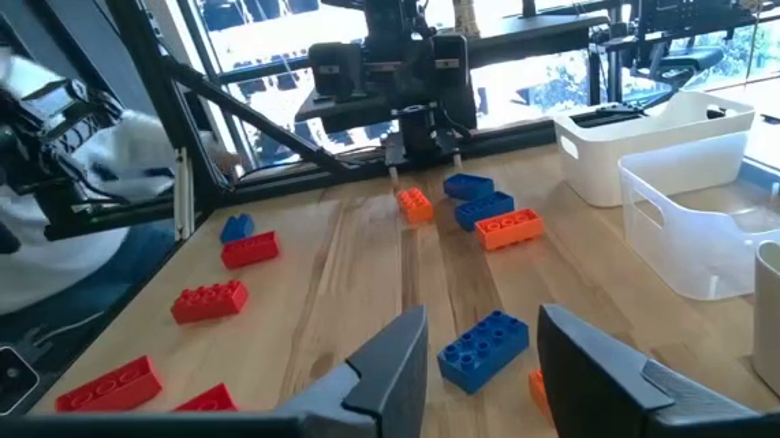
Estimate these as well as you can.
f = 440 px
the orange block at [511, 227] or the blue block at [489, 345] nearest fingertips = The blue block
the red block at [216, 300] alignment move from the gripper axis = Left 236 millimetres, down 146 millimetres
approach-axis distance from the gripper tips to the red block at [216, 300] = 288 millimetres
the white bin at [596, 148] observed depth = 474 millimetres
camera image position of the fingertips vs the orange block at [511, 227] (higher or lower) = Lower
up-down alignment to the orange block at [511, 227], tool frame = Down 88 millimetres
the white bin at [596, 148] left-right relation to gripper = Right
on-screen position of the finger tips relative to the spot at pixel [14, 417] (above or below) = Above
